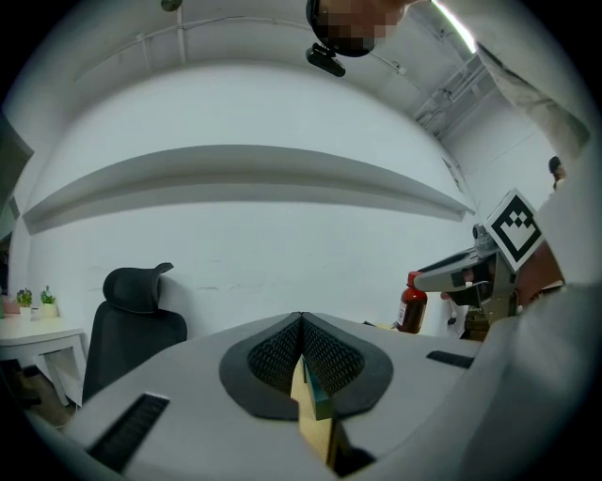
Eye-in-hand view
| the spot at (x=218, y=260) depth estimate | 49 cm. |
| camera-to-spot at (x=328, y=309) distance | 55 cm. |
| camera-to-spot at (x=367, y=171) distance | 68 cm. |
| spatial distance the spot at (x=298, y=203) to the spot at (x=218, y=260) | 42 cm. |
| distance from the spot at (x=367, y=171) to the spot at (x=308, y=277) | 63 cm. |
